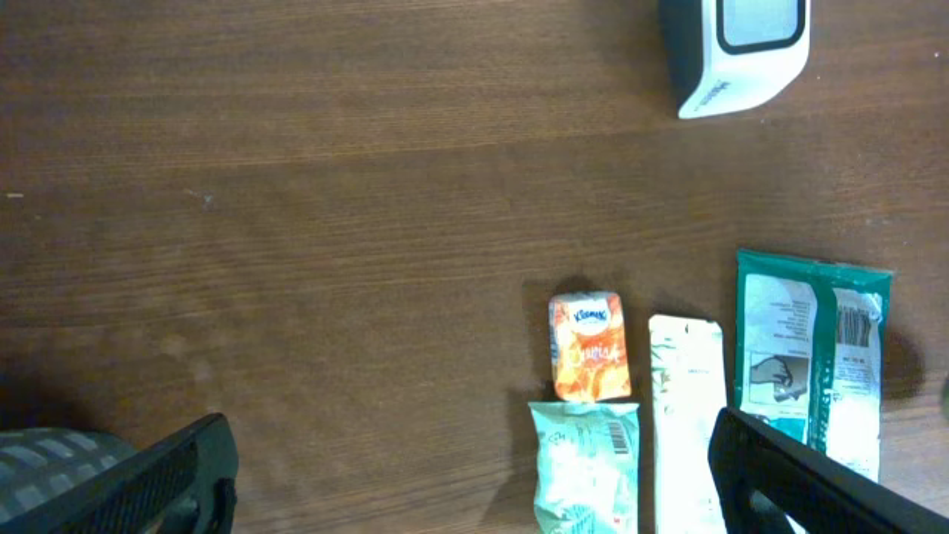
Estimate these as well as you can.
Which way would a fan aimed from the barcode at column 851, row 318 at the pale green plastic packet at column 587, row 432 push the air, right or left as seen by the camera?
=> left
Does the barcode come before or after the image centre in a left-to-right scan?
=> after
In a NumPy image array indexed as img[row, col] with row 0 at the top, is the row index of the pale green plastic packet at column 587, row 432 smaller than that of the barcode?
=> no
